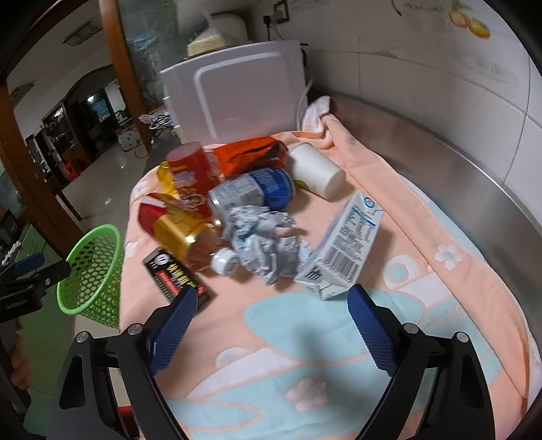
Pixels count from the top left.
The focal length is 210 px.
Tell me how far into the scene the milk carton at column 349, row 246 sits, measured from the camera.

178 millimeters.

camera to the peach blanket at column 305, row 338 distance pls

190 millimeters.

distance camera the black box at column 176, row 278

235 millimeters.

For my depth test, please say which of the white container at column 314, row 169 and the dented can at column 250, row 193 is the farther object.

The white container.

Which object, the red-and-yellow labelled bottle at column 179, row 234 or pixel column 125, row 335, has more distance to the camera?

The red-and-yellow labelled bottle at column 179, row 234.

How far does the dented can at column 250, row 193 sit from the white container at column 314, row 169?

107 millimeters.

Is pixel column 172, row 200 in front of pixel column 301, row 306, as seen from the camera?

Nope.

